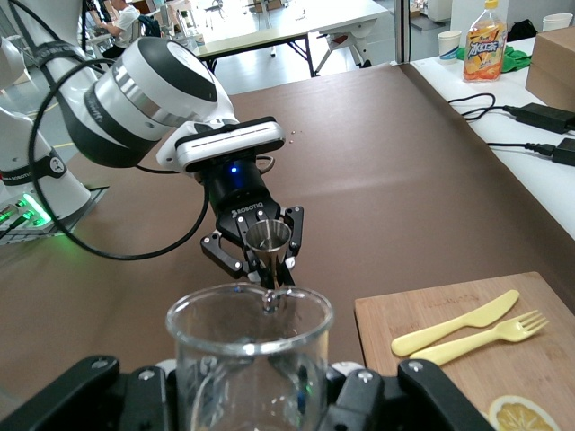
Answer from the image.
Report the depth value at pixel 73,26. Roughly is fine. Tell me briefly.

About 18in from the camera.

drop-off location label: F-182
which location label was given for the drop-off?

The drop-off location label is F-182.

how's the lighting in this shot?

bright and fairly even

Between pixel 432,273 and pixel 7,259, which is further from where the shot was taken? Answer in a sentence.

That's pixel 7,259.

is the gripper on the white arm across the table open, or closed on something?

It's closed around a small metal cup.

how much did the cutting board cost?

can't tell from the photo

